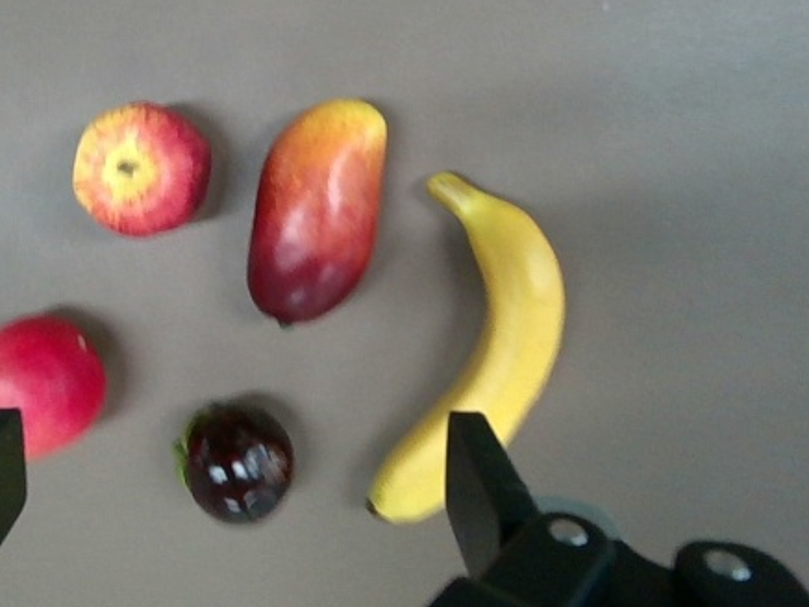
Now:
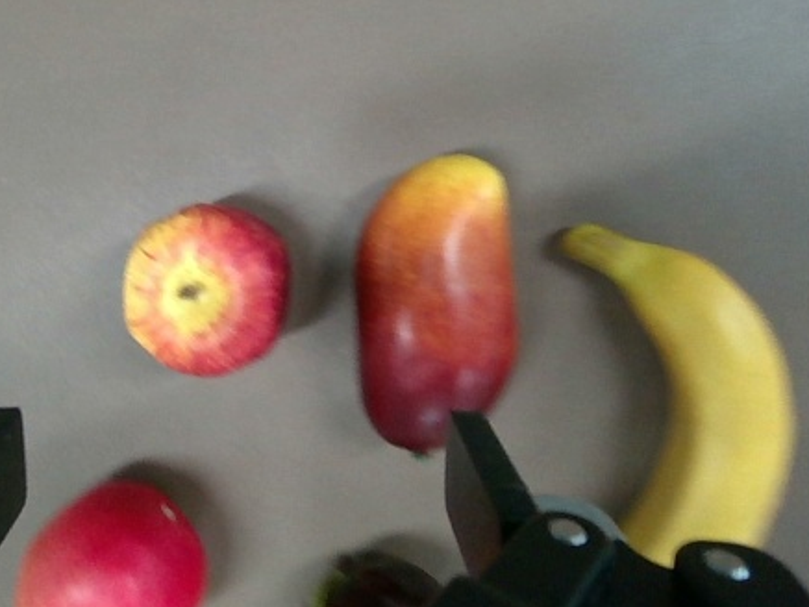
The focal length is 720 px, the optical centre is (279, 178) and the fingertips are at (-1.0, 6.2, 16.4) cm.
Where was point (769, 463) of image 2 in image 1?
[538, 368]
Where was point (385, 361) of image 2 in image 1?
[270, 248]
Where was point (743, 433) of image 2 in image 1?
[526, 345]
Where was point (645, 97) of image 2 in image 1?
[511, 81]
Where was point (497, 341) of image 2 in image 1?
[357, 246]
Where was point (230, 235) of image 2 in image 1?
[165, 128]
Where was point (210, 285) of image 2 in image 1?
[144, 165]
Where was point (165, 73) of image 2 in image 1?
out of view
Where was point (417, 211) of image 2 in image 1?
[314, 136]
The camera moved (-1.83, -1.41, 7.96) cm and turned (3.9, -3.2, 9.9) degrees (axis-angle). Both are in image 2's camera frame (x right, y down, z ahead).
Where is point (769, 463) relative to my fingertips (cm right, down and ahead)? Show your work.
In image 1: (538, 368)
Lens distortion: small
Corrected for the turn = (538, 368) rotated by (-3.9, 3.2, -9.9) degrees = (624, 373)
Disparity in x = 624 − 769 = -145 px
Pixels from centre = 624 − 279 = 345 px
Depth = (focal length × move right − pixels from centre × move ahead) / disparity = (720 × (-1.83) − 345 × 7.96) / (-145) = (-1317.6 − 2746.2) / (-145) = -4063.8 / (-145) = 28.0 cm
Right of the camera ≈ 19.2 cm
Down from the camera ≈ 11.3 cm
Offset = (right, down, depth) − fingertips = (19.2, 11.3, 28.0) − (-1.0, 6.2, 16.4) = (20.2, 5.1, 11.6) cm
Between the fingers? no
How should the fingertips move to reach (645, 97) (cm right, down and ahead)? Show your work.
In image 1: (511, 81)
Lens distortion: small
Corrected for the turn = (511, 81) rotated by (-3.9, 3.2, -9.9) degrees = (538, 87)
Disparity in x = 538 − 645 = -107 px
Pixels from centre = 538 − 279 = 259 px
Depth = (focal length × move right − pixels from centre × move ahead) / disparity = (720 × (-1.83) − 259 × 7.96) / (-107) = (-1317.6 − 2061.64) / (-107) = -3379.24 / (-107) = 31.6 cm
Right of the camera = (x − centre x) × depth / focal length = (645 − 279) × 31.6 / 720 = 16.1 cm
Down from the camera = (y − centre y) × depth / focal length = (97 − 178) × 31.6 / 720 = -3.6 cm
Offset = (right, down, depth) − fingertips = (16.1, -3.6, 31.6) − (-1.0, 6.2, 16.4) = (17.1, -9.8, 15.2) cm
Between the fingers? no
